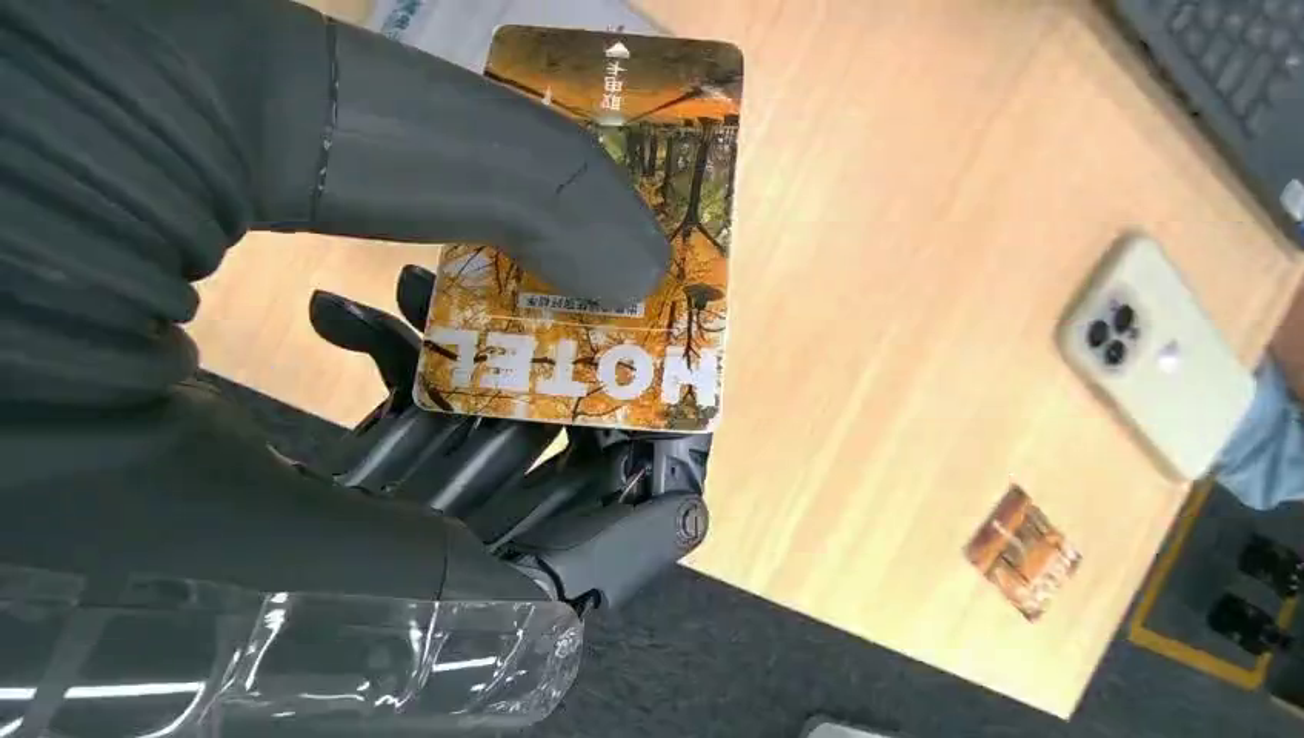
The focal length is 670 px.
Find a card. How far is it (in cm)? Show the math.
Position in the image: (1020, 552)
Edges: (993, 584), (1053, 524)
Size in pixels = sqrt((1053 - 993)**2 + (584 - 524)**2) = 85 px
Physical size ~ 5.2 cm
Distance = focal length * physical size / size in pixels = 670 * 5.2 / 85 = 41.0 cm
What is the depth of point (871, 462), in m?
0.369
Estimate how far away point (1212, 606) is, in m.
1.481
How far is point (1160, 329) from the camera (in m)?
0.373
